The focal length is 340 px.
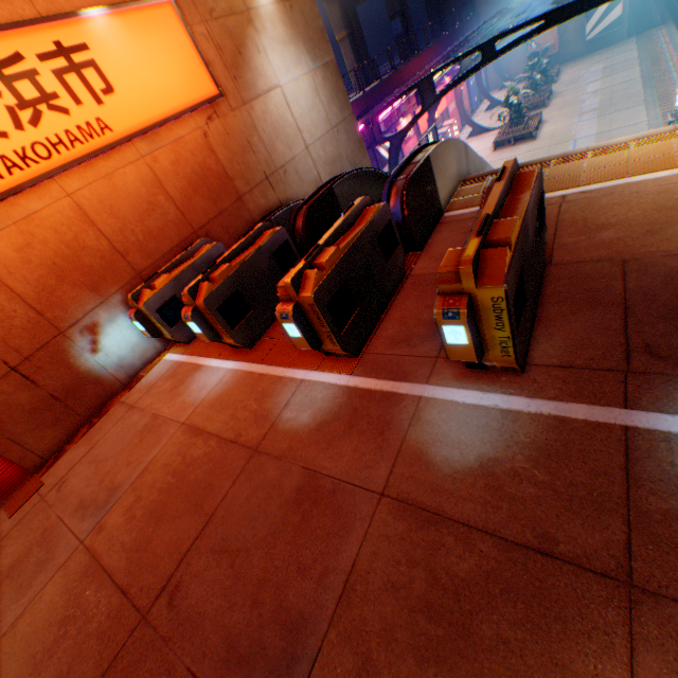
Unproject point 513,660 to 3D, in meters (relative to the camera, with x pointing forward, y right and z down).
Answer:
(1.74, 0.89, 1.65)

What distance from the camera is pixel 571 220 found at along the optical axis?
4.25 meters

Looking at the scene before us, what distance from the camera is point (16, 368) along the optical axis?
4.87 meters

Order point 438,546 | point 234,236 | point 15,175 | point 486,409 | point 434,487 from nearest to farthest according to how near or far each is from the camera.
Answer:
point 438,546 < point 434,487 < point 486,409 < point 15,175 < point 234,236

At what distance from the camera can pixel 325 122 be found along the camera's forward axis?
10.0 metres

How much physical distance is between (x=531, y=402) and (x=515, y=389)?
0.17 metres

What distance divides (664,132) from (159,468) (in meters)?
8.22

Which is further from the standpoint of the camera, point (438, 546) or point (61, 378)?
point (61, 378)

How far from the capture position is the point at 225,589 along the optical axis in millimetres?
2621

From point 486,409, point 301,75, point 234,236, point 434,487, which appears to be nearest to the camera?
point 434,487

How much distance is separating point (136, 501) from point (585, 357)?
4.69 m

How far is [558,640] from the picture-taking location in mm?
1726

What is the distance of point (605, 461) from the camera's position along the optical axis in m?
2.21

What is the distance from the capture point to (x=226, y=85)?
24.2 ft

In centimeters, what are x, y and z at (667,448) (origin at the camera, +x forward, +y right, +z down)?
(213, 206, 69)

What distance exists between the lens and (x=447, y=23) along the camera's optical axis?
51.3m

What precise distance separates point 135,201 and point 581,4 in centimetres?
1670

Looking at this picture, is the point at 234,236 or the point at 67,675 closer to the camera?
the point at 67,675

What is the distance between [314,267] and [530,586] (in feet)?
10.0

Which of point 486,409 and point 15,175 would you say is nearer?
point 486,409

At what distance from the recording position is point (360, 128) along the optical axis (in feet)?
60.0

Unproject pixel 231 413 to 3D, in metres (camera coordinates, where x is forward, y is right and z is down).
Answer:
(4.21, -1.34, 0.93)

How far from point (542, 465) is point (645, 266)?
93.4 inches
